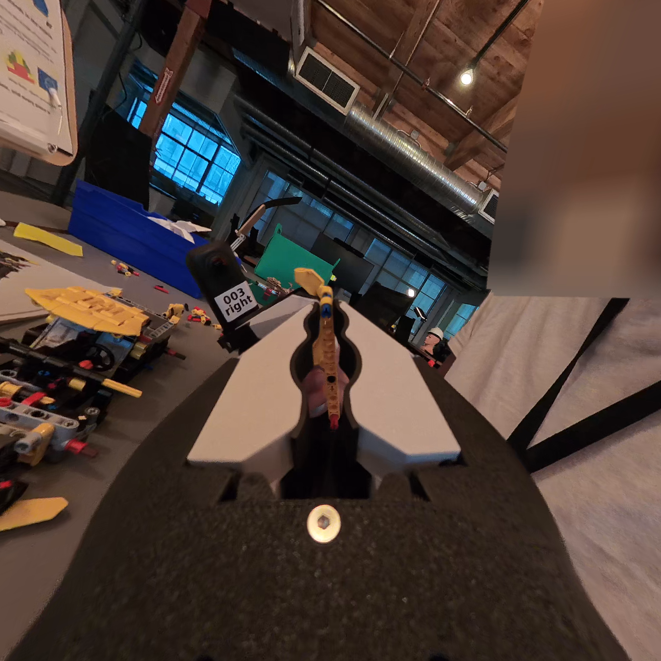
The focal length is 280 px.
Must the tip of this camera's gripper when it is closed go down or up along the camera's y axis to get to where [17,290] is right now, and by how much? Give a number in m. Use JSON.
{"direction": "up", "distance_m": 0.027}

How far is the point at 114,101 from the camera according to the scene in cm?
461.5

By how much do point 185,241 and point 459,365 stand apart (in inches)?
21.15

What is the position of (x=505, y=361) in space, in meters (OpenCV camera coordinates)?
(0.188, 0.033, 0.298)

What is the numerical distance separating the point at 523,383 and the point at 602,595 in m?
0.154

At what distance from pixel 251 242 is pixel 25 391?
457.9cm

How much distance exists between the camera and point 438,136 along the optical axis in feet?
12.910

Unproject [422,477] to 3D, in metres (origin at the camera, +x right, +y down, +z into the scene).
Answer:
(0.020, 0.032, 0.061)

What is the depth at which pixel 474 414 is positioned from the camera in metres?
0.075

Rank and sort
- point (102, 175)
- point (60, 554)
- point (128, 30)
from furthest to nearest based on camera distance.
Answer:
point (102, 175), point (128, 30), point (60, 554)

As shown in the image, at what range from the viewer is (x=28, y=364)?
170 mm

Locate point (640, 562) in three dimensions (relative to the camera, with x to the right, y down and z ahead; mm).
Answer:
(179, 134, 161)

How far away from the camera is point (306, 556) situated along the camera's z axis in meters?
0.046

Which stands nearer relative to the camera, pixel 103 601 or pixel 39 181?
pixel 103 601

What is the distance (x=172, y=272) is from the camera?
56.2cm

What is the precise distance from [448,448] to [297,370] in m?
0.051

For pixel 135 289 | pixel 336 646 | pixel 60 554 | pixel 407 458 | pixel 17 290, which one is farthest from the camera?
pixel 135 289

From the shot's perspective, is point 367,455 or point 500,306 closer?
point 367,455

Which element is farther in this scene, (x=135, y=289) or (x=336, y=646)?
(x=135, y=289)

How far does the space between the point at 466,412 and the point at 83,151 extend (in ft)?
3.184

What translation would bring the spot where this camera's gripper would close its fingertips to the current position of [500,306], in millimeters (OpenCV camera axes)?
(215, -16, 197)

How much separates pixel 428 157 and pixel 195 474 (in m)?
4.211

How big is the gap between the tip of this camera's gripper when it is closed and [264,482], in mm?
106

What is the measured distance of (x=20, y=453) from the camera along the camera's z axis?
137 mm

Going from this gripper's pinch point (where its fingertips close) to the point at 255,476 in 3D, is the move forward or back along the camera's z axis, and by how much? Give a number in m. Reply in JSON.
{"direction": "back", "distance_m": 0.093}

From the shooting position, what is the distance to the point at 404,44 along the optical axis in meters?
2.545

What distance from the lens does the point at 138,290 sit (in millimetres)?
458
